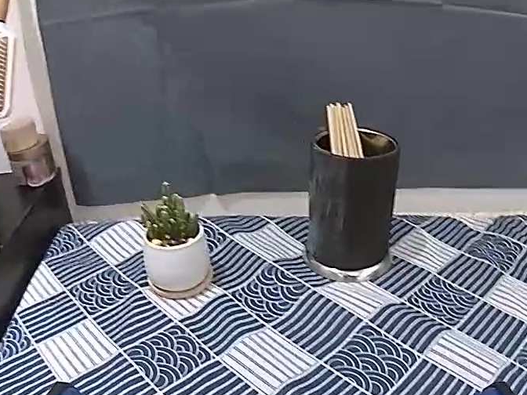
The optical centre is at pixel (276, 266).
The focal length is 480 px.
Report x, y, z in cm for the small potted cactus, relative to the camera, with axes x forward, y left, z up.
(53.3, 11.2, -0.1)
